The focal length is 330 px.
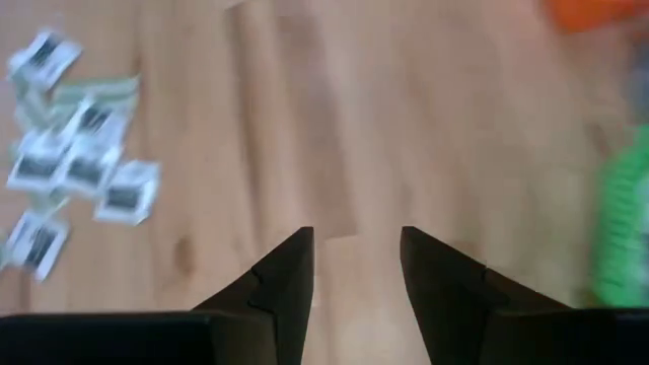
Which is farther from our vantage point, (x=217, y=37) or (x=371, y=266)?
(x=217, y=37)

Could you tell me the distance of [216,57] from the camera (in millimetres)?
305

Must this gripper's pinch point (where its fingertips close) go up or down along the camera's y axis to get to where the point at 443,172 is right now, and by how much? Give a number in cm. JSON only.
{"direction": "up", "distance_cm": 2.6}

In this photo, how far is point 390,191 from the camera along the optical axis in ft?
0.849

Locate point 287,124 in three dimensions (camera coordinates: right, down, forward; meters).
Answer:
(-0.037, -0.050, 0.282)

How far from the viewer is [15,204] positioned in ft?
1.029

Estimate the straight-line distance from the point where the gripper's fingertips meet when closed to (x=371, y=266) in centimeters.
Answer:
15.2

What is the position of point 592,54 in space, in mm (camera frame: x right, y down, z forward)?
(201, -98, 249)

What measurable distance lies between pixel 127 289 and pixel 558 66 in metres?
0.398

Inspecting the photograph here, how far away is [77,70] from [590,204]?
18.47 inches

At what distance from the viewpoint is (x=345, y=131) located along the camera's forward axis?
0.273 meters

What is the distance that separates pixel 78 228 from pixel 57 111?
0.121 meters

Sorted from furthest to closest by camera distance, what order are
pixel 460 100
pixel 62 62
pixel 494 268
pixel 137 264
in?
1. pixel 62 62
2. pixel 137 264
3. pixel 460 100
4. pixel 494 268

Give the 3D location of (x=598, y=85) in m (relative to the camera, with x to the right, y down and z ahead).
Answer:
(0.202, -0.072, 0.245)

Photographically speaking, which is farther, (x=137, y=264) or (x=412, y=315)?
(x=137, y=264)

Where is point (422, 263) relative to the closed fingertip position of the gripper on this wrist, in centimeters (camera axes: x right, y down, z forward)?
(1.4, 0.3, -2.2)

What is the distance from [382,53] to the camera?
0.912ft

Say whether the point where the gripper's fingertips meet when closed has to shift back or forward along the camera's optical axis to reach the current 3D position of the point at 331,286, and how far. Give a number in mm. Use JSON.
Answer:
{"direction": "forward", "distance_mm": 145}

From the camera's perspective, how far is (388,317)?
0.800 ft

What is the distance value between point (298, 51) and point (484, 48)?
0.509ft

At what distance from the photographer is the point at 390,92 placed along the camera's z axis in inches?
10.68

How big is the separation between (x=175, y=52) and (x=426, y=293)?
1.065ft

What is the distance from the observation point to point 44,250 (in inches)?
11.76

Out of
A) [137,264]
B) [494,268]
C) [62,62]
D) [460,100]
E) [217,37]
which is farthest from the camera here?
[62,62]

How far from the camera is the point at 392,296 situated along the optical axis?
246mm

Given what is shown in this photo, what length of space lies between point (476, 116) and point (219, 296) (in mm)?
248

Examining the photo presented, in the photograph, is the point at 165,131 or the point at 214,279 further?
the point at 165,131
